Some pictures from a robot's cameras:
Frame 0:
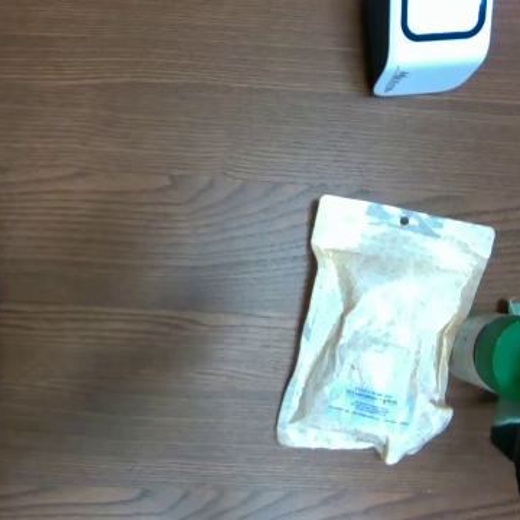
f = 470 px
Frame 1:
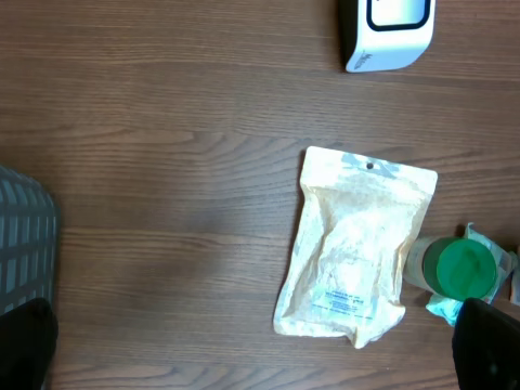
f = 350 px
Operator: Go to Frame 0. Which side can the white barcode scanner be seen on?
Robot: right
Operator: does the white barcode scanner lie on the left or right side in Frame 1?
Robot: right
